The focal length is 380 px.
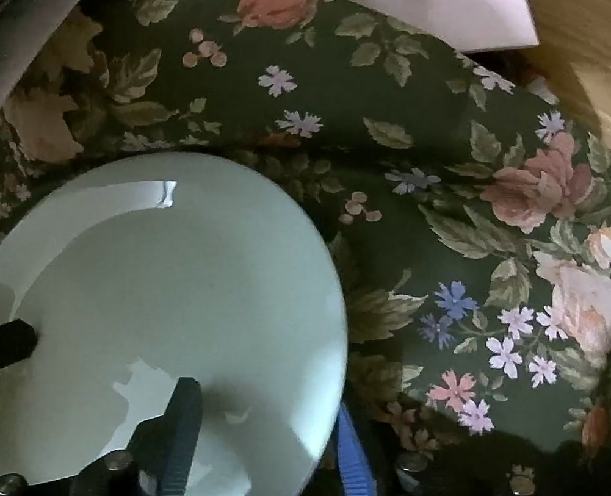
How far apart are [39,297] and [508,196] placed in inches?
8.80

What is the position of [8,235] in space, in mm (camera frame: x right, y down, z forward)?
(-148, -12, 148)

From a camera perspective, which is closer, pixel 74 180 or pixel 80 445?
pixel 80 445

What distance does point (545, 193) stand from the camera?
0.142 m

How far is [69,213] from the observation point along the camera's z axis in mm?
157

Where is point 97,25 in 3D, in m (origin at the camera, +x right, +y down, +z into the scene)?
(-0.071, -0.084, 0.104)

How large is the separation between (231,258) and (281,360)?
47 millimetres

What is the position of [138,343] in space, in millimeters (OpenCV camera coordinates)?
(-65, 36, 134)

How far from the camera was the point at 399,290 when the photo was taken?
139 millimetres

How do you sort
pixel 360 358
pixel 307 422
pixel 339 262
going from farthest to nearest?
pixel 339 262 → pixel 360 358 → pixel 307 422

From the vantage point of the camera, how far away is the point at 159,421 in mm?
83

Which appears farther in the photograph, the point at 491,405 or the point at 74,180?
the point at 74,180

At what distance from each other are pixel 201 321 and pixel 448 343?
3.60 inches

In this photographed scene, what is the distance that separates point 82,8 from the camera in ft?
0.326

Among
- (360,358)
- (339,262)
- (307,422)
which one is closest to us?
(307,422)

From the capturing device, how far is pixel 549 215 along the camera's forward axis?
15.5 cm

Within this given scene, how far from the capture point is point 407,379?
0.121 meters

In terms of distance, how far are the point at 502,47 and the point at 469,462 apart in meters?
0.146

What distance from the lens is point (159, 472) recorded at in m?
0.064

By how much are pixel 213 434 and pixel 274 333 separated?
41 millimetres

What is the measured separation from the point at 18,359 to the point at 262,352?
11.2cm

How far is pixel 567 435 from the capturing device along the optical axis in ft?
0.333

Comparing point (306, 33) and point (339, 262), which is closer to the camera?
point (306, 33)
